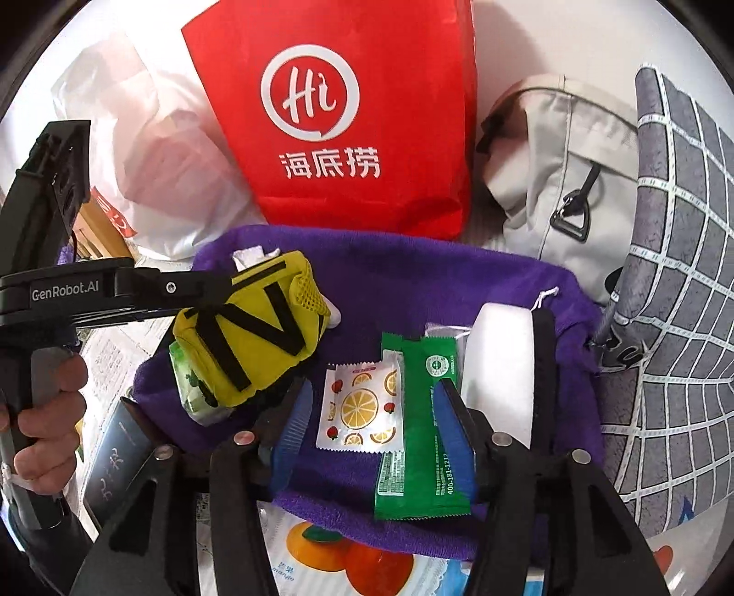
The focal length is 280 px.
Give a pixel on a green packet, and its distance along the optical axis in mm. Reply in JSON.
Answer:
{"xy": [422, 431], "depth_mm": 155}

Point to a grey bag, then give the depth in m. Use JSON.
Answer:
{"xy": [559, 174], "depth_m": 0.164}

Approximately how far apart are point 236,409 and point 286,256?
0.388 feet

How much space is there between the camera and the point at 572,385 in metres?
0.143

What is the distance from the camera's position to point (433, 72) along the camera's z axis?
0.422 ft

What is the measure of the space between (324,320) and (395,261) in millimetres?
79

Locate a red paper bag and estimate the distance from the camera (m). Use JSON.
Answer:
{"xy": [344, 114], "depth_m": 0.171}

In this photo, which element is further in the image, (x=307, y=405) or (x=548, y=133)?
(x=548, y=133)

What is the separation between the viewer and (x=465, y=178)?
199mm

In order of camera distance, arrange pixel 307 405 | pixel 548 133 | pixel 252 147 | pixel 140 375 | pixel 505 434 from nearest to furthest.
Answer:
pixel 505 434, pixel 307 405, pixel 548 133, pixel 140 375, pixel 252 147

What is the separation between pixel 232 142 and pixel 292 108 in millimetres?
89

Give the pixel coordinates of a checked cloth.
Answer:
(664,274)

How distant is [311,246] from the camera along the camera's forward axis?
0.824 feet

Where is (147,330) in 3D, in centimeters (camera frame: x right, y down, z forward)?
(-27.7, 2.2, 26.4)

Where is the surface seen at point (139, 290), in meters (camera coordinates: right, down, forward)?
(-0.103, -0.010, 0.093)

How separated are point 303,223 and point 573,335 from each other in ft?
0.883

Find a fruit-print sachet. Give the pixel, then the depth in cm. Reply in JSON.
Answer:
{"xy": [360, 407], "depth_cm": 17.2}

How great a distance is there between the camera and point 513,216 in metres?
0.225

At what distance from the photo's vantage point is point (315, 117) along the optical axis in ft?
0.584

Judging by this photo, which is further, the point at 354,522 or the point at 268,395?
the point at 268,395

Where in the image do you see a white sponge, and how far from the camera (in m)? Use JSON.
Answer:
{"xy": [499, 366], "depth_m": 0.123}

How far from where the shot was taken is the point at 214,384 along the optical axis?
151mm

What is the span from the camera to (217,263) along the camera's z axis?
0.253 metres
